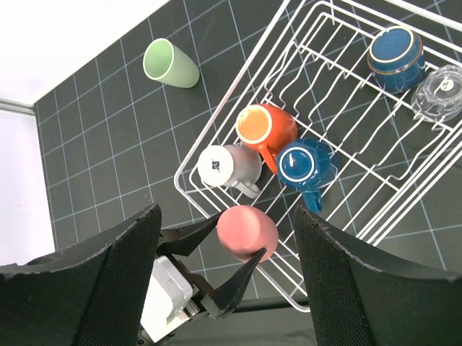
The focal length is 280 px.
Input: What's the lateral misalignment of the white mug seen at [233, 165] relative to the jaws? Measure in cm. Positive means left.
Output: -0.4
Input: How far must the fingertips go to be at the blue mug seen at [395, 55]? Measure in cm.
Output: 33.4
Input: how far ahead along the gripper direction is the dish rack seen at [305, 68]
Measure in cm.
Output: 39.5
